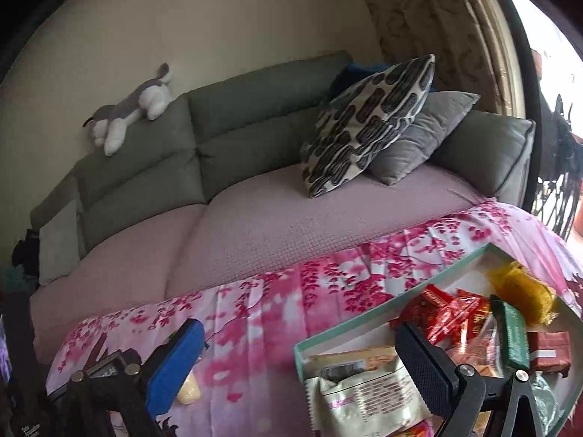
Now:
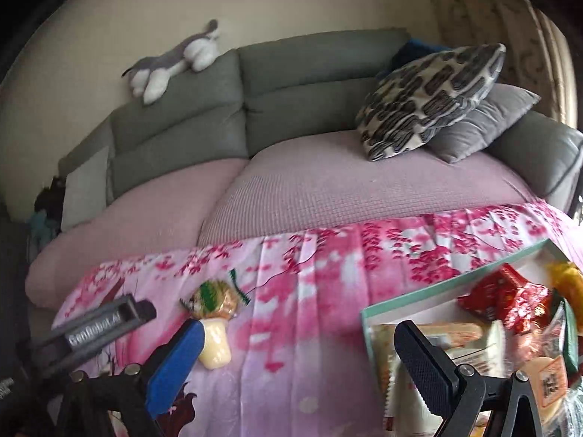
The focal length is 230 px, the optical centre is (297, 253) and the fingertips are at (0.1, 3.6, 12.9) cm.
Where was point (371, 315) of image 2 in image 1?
[303, 349]
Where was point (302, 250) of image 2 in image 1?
[250, 296]
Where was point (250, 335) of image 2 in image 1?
[213, 374]
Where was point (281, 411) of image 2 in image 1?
[243, 432]
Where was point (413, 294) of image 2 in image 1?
[339, 327]
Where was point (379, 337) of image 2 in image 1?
[312, 366]
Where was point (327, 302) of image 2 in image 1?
[272, 340]
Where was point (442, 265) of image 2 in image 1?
[375, 292]
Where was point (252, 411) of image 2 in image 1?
[221, 434]
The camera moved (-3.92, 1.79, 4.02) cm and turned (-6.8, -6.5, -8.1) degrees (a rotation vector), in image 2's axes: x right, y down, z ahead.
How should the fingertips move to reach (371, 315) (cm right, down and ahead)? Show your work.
Match in image 1: (303, 349)
Lens distortion: too large to triangulate
Estimated depth ≈ 16.7 cm
Right of the camera ≈ 5.7 cm
Down from the camera ≈ 4.8 cm
From the fingertips = (right, down, depth) - fingertips = (5.7, 4.8, 16.7) - (0.1, 3.6, 12.9) = (5.6, 1.2, 3.8) cm
Would the fingertips close on that exact spot? no
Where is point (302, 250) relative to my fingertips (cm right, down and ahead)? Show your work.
Match in image 1: (250, 296)
Lens distortion: too large to triangulate
Estimated depth ≈ 27.7 cm
Right of the camera = (x - centre x) * depth / focal length = (302 - 297) * 27.7 / 230 = 0.6 cm
Down from the camera = (y - centre y) * depth / focal length = (250 - 253) * 27.7 / 230 = -0.4 cm
From the fingertips = (right, down, depth) - fingertips = (0.6, -0.4, 27.7) - (0.1, 3.6, 12.9) = (0.5, -4.0, 14.8) cm
Would the fingertips close on that exact spot? no
